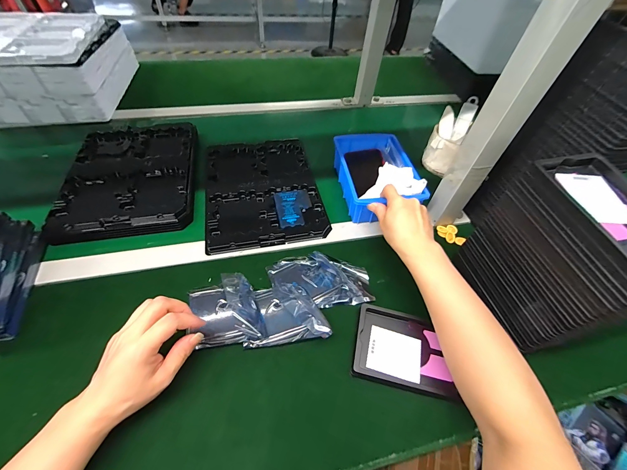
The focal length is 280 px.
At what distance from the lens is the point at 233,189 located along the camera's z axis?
53.9 cm

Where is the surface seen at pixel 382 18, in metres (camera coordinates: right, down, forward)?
(0.160, -0.505, 0.650)

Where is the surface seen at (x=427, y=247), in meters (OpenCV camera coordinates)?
(0.152, 0.016, 0.370)

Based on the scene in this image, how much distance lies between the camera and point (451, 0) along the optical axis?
0.87m

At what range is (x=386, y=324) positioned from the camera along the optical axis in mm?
388

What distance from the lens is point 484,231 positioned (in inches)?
15.47

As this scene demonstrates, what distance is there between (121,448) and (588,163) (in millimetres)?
612

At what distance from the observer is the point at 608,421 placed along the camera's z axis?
1.867 feet

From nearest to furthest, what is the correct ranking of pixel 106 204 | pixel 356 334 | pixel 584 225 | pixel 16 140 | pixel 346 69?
1. pixel 584 225
2. pixel 356 334
3. pixel 106 204
4. pixel 16 140
5. pixel 346 69

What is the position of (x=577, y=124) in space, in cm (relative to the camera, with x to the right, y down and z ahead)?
(33.7, -14.1, 35.5)

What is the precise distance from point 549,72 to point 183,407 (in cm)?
56.7

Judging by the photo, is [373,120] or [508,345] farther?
[373,120]

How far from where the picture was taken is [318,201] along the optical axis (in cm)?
54.0

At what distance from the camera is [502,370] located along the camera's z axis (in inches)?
10.63

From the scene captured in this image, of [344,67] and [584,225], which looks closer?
[584,225]

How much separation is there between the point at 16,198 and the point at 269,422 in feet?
2.03

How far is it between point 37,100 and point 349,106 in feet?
2.43

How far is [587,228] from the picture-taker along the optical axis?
10.62 inches

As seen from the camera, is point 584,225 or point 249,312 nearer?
point 584,225

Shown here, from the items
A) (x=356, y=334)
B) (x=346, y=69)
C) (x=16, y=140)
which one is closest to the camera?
(x=356, y=334)

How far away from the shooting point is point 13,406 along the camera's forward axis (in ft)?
1.01

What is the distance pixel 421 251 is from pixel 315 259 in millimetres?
163

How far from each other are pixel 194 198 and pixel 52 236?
22.1 centimetres
